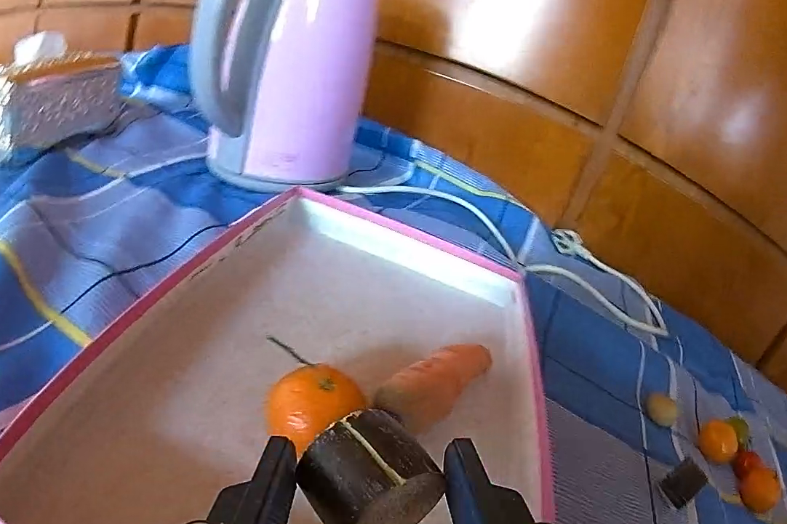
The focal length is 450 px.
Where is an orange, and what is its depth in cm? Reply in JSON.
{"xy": [308, 400], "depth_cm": 16.3}
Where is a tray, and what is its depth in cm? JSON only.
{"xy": [126, 445], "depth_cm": 15.1}
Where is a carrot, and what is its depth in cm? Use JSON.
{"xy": [422, 393], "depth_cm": 19.0}
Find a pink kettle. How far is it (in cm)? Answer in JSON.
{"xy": [284, 16], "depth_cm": 28.7}
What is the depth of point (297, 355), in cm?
22.4
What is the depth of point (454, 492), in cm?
10.2
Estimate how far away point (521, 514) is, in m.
0.083
